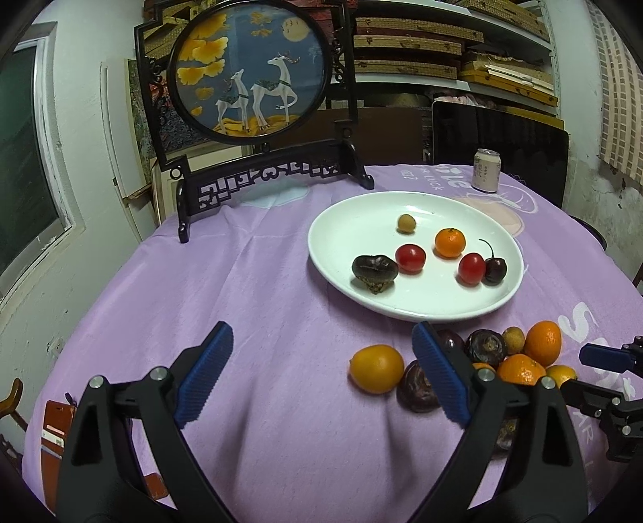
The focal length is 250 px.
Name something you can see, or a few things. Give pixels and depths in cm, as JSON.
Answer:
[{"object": "white plate", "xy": [342, 225], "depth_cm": 32.8}, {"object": "cherry", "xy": [495, 270], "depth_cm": 20.7}, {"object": "dark chestnut", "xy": [375, 272], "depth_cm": 21.8}, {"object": "dark chair", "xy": [502, 133], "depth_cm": 86.5}, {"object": "drink can", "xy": [486, 171], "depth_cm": 42.1}, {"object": "mandarin", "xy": [449, 242], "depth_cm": 25.5}]

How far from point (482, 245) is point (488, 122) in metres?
1.031

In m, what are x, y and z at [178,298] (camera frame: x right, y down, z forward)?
(-0.173, 0.052, 0.259)

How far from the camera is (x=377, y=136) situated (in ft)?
3.454

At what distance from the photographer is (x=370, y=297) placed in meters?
0.226

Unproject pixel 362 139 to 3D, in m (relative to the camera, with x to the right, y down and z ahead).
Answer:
(0.191, -0.545, 1.070)

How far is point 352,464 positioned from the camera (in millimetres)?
115

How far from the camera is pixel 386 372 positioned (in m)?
0.146

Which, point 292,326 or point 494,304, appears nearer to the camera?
point 494,304

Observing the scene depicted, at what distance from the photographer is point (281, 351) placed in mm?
195

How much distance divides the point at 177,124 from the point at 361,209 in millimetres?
1370

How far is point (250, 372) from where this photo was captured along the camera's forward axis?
179 millimetres

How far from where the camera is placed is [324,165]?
0.508 m

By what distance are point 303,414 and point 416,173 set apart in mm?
562

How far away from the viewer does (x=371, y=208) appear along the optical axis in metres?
0.358

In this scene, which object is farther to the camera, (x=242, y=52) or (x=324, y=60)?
(x=324, y=60)

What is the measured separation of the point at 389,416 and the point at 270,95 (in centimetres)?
48.8

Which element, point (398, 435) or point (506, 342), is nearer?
point (398, 435)
